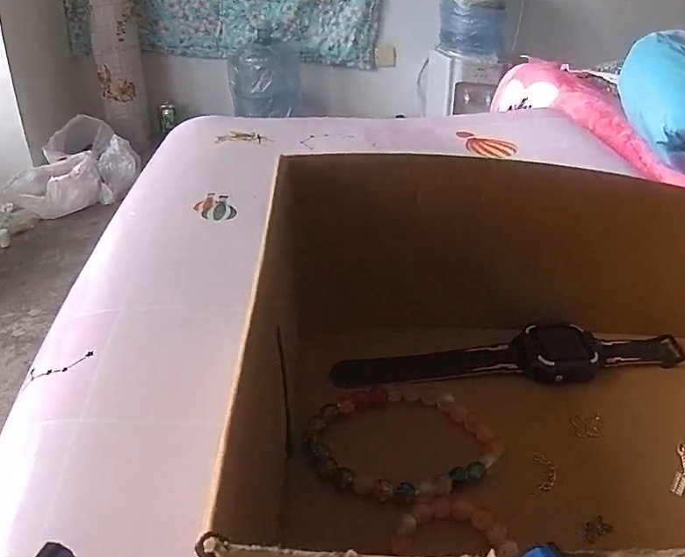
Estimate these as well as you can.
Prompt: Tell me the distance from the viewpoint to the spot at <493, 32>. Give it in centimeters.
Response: approx. 177.6cm

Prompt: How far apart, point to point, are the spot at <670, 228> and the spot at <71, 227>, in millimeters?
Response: approx. 1532mm

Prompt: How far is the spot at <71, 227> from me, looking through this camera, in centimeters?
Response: approx. 145.1cm

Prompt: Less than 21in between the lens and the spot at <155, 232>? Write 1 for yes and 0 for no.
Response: 1

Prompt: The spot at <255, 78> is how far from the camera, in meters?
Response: approx. 1.812m

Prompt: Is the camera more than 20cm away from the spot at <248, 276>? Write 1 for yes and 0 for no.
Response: 1

